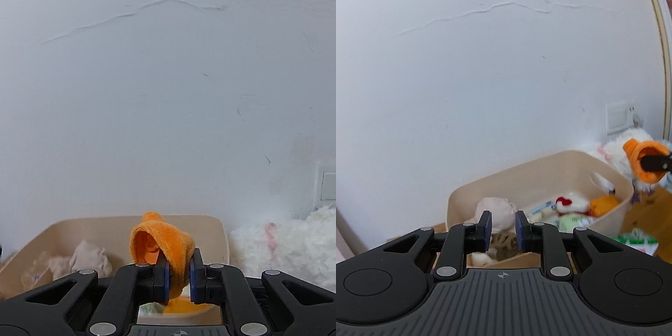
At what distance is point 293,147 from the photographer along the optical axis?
374mm

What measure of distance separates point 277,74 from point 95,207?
1.300 ft

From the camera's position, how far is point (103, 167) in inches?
17.45

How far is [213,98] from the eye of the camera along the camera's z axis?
14.94 inches

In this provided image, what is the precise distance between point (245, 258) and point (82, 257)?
0.789 ft

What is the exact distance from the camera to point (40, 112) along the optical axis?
0.44 meters

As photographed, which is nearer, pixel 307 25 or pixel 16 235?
pixel 307 25

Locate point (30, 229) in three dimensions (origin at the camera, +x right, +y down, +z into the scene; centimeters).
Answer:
(-32.0, 13.3, 51.9)

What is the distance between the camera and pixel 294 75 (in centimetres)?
34.5

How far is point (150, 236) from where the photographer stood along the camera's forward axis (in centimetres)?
13.2

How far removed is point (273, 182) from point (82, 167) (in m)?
0.34

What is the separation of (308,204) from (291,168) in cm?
7.4

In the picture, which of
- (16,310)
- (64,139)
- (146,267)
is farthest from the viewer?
(64,139)

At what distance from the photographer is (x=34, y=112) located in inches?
17.38

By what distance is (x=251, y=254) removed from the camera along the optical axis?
1.063ft

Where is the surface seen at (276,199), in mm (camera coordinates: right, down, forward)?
(182, 51, 401)

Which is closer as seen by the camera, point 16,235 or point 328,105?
point 328,105

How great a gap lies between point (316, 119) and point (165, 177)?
0.27 meters

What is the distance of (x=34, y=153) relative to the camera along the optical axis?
1.522 feet

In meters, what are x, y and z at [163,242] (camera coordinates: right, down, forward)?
(-0.002, 0.034, 0.115)

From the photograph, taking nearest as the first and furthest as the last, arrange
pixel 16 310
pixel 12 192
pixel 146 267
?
pixel 16 310, pixel 146 267, pixel 12 192

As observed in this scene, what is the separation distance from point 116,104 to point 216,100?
162mm

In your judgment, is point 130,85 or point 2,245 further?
point 2,245
